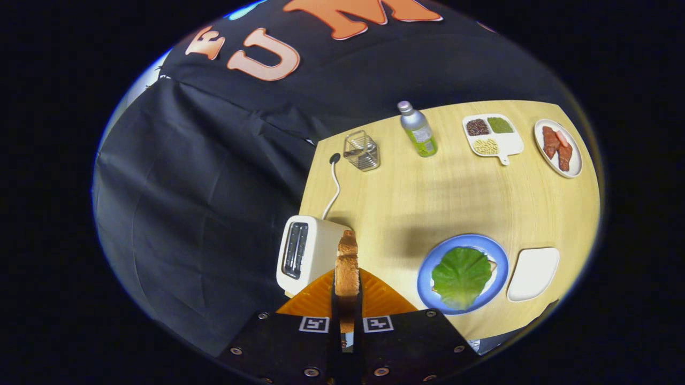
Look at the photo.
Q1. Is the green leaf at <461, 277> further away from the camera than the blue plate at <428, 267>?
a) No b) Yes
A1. a)

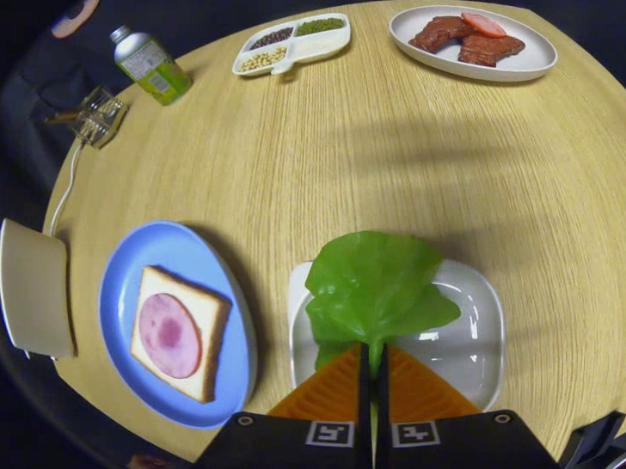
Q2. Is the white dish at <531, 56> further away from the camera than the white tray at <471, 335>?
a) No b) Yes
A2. b)

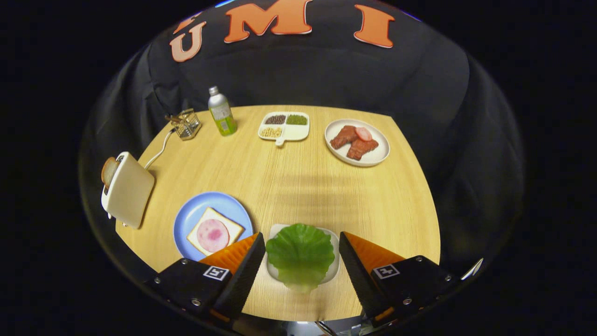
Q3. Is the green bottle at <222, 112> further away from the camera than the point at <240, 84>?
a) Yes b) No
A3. b)

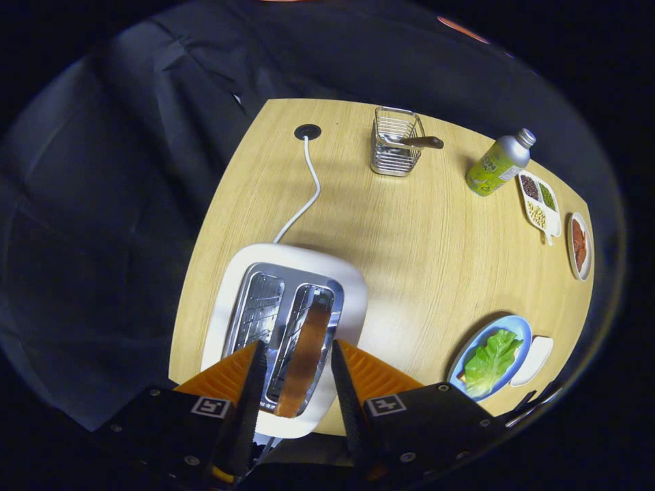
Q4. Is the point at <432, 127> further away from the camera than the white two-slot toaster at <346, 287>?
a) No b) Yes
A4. b)

